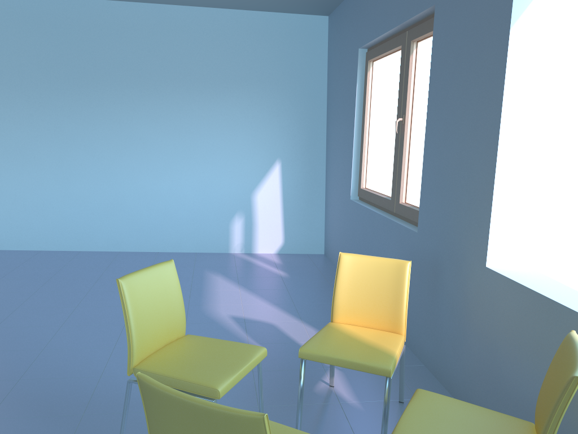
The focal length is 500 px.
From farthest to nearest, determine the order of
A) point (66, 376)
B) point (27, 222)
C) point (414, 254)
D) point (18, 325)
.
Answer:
point (27, 222), point (18, 325), point (414, 254), point (66, 376)

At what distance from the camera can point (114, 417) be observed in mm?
2199

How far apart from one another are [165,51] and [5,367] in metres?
3.47

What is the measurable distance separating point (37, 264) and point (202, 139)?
1951mm

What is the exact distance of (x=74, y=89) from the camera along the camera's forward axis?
4.94m

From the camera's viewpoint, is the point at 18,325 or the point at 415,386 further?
the point at 18,325

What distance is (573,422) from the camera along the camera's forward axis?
65.1 inches

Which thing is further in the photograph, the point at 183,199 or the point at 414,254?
the point at 183,199

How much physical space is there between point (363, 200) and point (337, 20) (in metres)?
1.92

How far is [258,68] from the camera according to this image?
520 cm

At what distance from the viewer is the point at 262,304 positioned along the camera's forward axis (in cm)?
373

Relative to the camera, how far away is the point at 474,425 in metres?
1.57

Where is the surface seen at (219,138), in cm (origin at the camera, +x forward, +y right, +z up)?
(517, -72, 81)

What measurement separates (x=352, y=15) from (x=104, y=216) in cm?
309

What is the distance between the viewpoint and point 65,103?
493 cm

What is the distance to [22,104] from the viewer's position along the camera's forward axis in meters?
4.88

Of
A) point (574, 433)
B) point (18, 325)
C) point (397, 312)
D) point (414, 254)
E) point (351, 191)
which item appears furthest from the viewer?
point (351, 191)

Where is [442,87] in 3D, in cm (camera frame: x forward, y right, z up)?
(263, 80, 68)

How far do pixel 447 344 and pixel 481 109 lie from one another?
1166 millimetres

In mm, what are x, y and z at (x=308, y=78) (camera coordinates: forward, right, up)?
(5285, 206, 1463)

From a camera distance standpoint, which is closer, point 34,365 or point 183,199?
point 34,365

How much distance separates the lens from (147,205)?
511 cm

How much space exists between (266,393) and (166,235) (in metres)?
3.04
